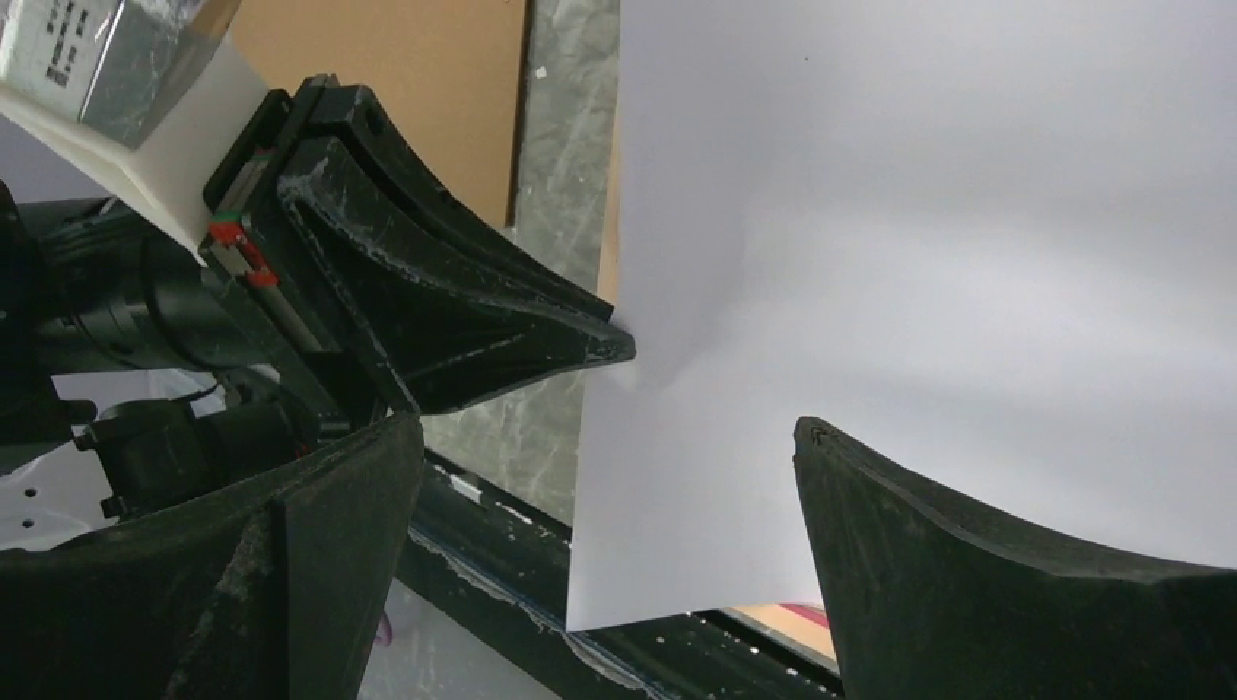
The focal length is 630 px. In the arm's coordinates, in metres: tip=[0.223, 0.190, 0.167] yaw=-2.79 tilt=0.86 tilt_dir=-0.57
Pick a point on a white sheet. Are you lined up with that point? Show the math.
White sheet: pixel (929, 219)
Where the gripper would land if lowered vertically: (827, 326)
Offset right in the image ≈ 0.037 m
Offset up in the image ≈ 0.046 m
Image right, in the arm's axes = (cos(yaw), sin(yaw)) = (cos(-2.79), sin(-2.79)) = (-0.939, -0.344)
Image up, in the arm's axes = (-sin(yaw), cos(yaw)) = (0.344, -0.939)
Move = offset right * image right + offset up * image up = 0.037 * (-0.939, -0.344) + 0.046 * (0.344, -0.939) = (-0.019, -0.056) m
Goal = tip + move = (0.223, 0.190) + (-0.019, -0.056) = (0.204, 0.134) m
Length of the move = sqrt((-0.019)^2 + (-0.056)^2) = 0.059 m
Lined up (within 0.02 m)? 0.059 >= 0.02, so no
